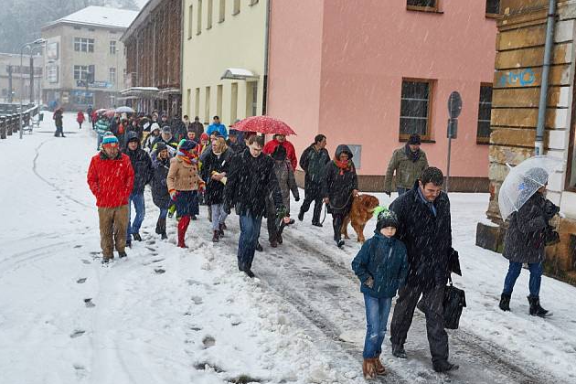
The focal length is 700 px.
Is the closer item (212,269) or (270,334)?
(270,334)

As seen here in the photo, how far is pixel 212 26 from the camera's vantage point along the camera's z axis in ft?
97.7

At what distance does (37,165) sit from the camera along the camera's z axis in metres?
23.6

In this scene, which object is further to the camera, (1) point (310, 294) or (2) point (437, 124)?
(2) point (437, 124)

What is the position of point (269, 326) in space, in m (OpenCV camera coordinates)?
(-0.18, 1.33, 6.91)

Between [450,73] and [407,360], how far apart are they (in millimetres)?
13856

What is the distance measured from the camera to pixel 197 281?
867 cm

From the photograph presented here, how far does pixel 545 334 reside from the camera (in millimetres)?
7160

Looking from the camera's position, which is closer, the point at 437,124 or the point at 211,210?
the point at 211,210

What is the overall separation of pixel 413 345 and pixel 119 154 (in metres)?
4.94

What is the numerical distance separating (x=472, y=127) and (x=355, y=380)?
1469 cm

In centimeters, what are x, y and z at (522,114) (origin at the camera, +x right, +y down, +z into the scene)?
(368, -121, 1096)

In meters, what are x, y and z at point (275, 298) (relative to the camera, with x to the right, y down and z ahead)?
(-0.14, 1.22, 8.03)

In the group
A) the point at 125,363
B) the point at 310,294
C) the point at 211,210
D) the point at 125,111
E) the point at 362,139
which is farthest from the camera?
the point at 125,111

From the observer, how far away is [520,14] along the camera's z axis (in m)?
11.0

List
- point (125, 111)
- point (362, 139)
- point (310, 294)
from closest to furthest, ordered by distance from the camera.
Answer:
1. point (310, 294)
2. point (362, 139)
3. point (125, 111)

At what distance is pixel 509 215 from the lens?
300 inches

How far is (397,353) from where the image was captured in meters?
6.35

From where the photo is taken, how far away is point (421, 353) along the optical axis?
651 centimetres

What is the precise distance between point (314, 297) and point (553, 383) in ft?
10.1

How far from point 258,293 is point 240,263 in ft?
3.84

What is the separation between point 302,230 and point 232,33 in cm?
1507

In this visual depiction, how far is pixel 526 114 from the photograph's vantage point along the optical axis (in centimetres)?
1087
